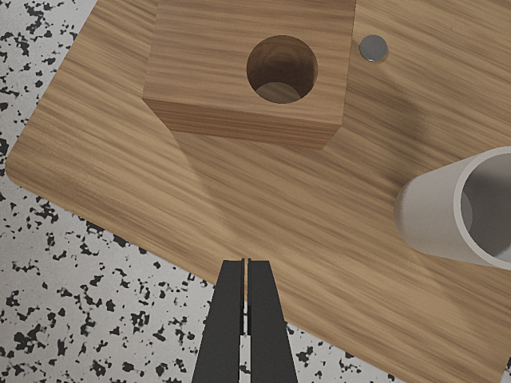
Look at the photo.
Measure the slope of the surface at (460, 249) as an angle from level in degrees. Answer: 89
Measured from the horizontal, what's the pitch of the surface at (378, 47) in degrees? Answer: 0
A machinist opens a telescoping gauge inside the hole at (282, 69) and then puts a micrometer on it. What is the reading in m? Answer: 0.044
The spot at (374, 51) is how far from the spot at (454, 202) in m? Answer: 0.155
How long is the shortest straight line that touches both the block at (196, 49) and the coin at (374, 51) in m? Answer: 0.021
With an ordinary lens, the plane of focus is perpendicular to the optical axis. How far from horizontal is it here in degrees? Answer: 6
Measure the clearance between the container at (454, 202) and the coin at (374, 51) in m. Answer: 0.100
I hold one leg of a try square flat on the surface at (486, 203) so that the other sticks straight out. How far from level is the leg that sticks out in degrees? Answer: 1
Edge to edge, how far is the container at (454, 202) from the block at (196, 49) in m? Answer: 0.068
